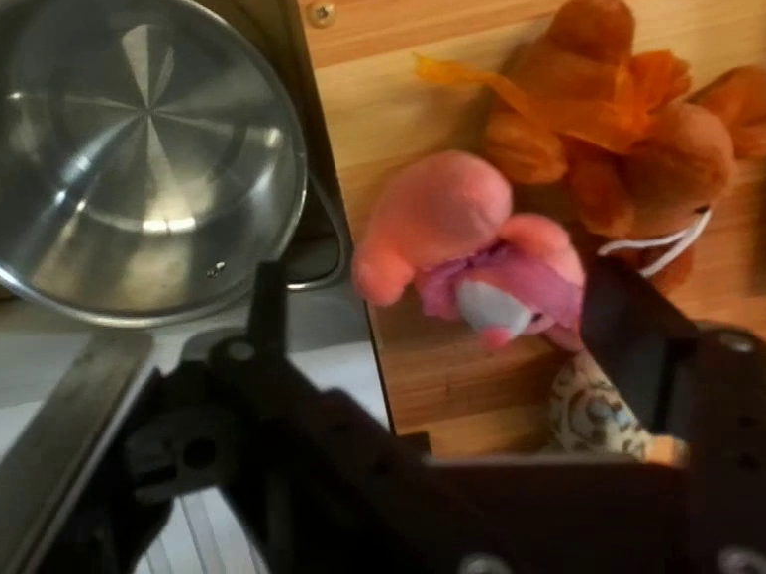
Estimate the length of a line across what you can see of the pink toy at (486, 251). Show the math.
Actual span: about 3.8 cm
Edge pixels: (462, 319), (510, 186)
Span in the image = sqrt((510 - 462)^2 + (319 - 186)^2) = 141 px
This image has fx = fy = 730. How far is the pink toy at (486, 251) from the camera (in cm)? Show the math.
Depth = focal length * actual span / span in the image = 730 * 3.8 / 141 = 19.7 cm
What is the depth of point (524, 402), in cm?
23.0
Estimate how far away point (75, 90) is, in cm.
25.9
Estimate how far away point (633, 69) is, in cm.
17.5
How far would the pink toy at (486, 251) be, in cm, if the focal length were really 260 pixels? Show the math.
Depth = focal length * actual span / span in the image = 260 * 3.8 / 141 = 7.0 cm
